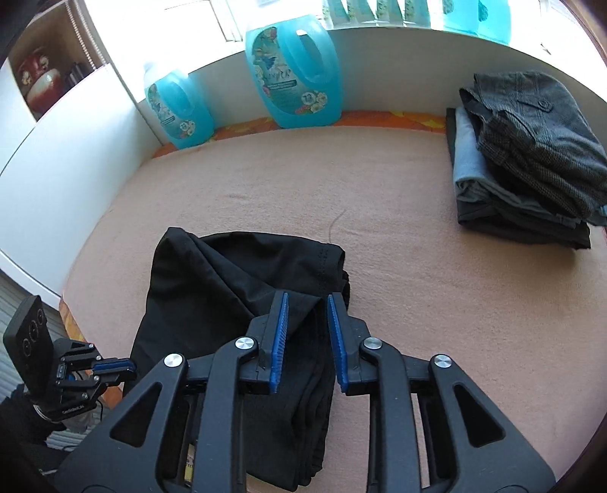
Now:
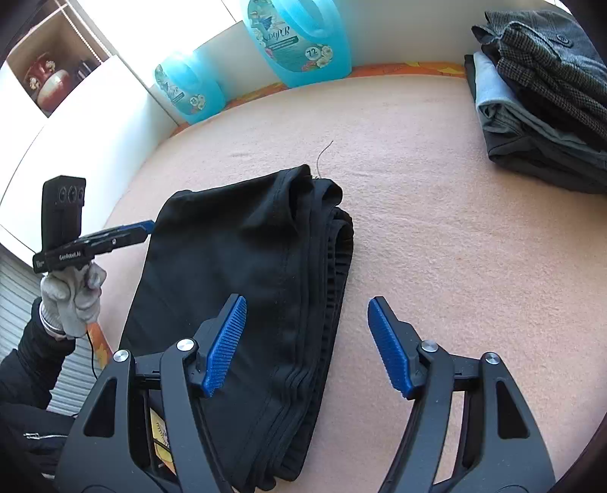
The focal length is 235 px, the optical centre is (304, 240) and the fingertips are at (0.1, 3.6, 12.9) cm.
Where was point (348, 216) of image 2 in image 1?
[346, 275]
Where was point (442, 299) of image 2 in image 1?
[415, 336]
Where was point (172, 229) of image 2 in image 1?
[175, 269]
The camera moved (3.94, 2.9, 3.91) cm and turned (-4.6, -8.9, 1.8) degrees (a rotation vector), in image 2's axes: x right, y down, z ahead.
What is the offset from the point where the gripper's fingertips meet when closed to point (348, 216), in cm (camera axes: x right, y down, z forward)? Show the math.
In image 1: (346, 275)
Lens distortion: small
Without the rotation = (346, 275) rotated by (4.6, 8.9, -1.8) degrees = (385, 255)
Disparity in y = 255 - 216 = 39 px
Pixels from centre = 255 - 240 = 15 px
Depth = (focal length * move down - pixels from centre * move ahead) / disparity = (235 * 2.9 - 15 * 3.91) / 39 = (681.5 - 58.65) / 39 = 622.85 / 39 = 16.0 cm
Right of the camera = (x - centre x) * depth / focal length = (348 - 304) * 16.0 / 235 = 3.0 cm
Down from the camera = (y - centre y) * depth / focal length = (216 - 240) * 16.0 / 235 = -1.6 cm
Offset = (right, down, depth) - fingertips = (3.0, -1.6, 16.0) - (0.1, 3.6, 12.9) = (2.9, -5.2, 3.1) cm
Between the fingers? no
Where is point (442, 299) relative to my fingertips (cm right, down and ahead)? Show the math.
In image 1: (415, 336)
Lens distortion: too large to triangulate
Depth ~ 12.6 cm
Right of the camera ~ 8.7 cm
Down from the camera ~ 3.8 cm
Offset = (right, down, depth) - fingertips = (8.7, 3.8, 12.6) - (0.1, 3.6, 12.9) = (8.6, 0.2, -0.3) cm
Between the fingers? no
